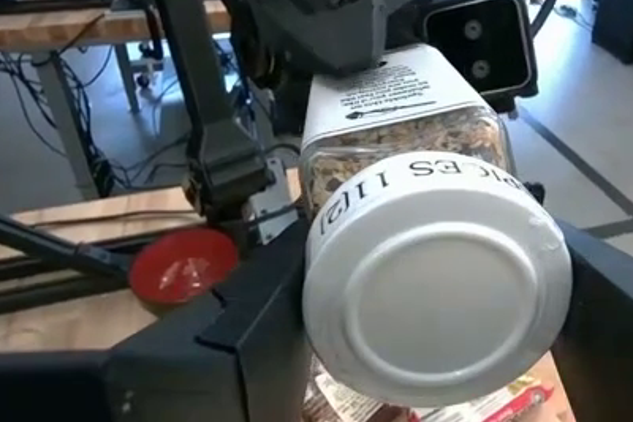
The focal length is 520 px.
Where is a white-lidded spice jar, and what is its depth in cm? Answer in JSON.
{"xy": [437, 296], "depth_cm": 8.0}
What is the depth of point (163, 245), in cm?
58.1
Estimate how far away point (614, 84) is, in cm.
320.6
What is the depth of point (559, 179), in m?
2.328
